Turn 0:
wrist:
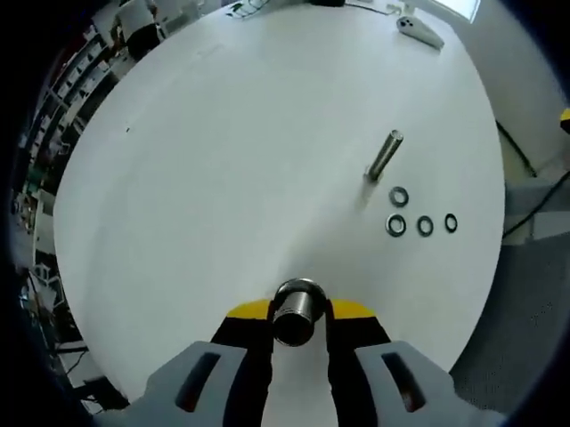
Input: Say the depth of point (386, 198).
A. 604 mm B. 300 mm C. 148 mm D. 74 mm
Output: C. 148 mm
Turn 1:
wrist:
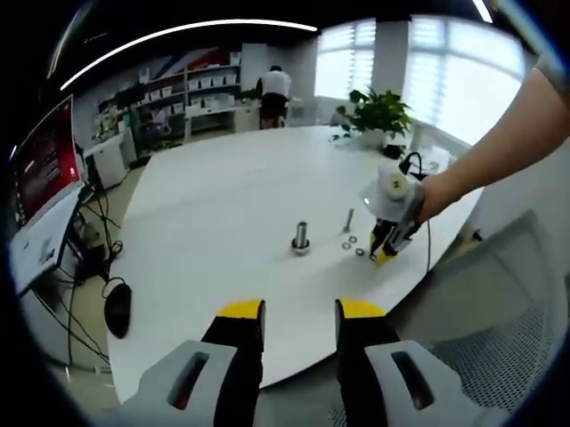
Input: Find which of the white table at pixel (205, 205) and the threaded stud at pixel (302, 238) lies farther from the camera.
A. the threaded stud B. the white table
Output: B. the white table
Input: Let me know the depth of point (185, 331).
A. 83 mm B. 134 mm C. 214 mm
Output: C. 214 mm
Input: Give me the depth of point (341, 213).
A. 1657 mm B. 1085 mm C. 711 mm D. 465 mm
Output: D. 465 mm
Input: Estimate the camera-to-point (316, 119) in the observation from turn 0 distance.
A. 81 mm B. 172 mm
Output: B. 172 mm
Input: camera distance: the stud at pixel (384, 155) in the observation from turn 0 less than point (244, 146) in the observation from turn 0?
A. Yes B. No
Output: A. Yes
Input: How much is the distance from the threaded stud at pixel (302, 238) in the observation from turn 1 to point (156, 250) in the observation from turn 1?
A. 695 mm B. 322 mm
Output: B. 322 mm
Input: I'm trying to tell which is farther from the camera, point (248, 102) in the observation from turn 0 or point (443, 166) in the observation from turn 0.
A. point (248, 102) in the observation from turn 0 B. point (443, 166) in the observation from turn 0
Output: A. point (248, 102) in the observation from turn 0
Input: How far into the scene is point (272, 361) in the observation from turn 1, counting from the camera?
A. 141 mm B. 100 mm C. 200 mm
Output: C. 200 mm
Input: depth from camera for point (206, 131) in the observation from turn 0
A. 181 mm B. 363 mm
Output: A. 181 mm
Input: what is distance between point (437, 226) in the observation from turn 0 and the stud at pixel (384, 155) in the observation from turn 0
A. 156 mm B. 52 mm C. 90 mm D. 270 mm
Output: C. 90 mm
